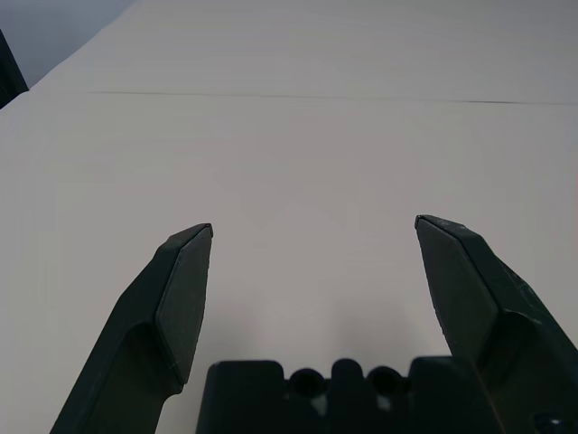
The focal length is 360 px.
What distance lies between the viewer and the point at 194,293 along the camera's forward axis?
0.102 metres

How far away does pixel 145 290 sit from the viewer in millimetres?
81

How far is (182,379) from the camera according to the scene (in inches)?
3.37

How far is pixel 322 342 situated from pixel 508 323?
11.9 cm

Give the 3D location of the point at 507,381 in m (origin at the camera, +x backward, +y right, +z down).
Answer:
(-0.076, 0.047, 0.035)

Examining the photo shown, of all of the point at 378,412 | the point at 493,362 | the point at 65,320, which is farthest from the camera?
the point at 65,320

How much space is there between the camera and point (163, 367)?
0.082m

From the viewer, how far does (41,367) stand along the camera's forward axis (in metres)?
0.165

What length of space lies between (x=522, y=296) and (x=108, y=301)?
0.191 m

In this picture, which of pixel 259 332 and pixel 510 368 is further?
pixel 259 332

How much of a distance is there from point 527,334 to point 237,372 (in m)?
0.058

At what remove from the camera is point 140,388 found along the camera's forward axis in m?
0.075

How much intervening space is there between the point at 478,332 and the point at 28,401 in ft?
0.591

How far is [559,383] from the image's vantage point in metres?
0.064

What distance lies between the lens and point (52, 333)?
178mm

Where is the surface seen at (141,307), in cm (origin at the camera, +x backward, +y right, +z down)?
(-7.7, -3.2, 1.9)

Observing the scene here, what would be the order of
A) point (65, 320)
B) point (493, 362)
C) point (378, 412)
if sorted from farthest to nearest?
1. point (65, 320)
2. point (493, 362)
3. point (378, 412)

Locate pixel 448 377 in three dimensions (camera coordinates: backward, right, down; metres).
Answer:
(-0.062, 0.028, 0.027)

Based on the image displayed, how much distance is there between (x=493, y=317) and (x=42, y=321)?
204 millimetres

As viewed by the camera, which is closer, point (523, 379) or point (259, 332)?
point (523, 379)

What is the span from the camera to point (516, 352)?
0.243ft

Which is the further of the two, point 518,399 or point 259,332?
point 259,332
